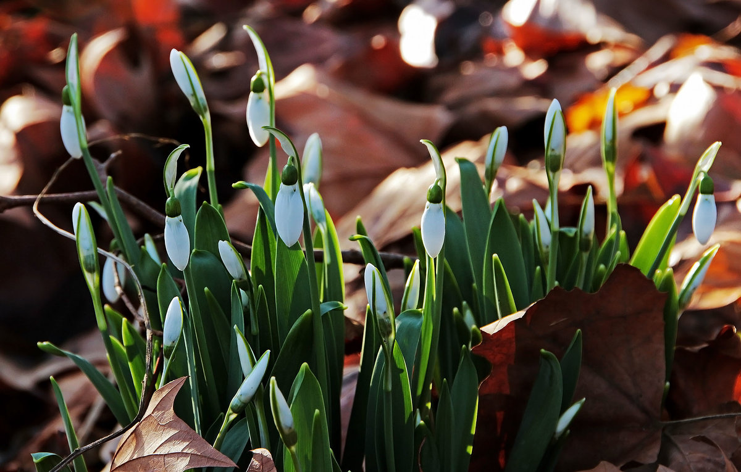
1. Looking at the green leaf with pointed tip at x=475, y=216, how wide is it? Tell me briefly.
0.9 cm wide.
2. Could you estimate how far the green leaf with pointed tip at x=475, y=216 is from the camera? Answer in a sentence.
I'd estimate 36.4 cm.
3. I need the length of the green flower bud tip at x=84, y=239. Answer in a sentence.
It's about 2.1 cm long.
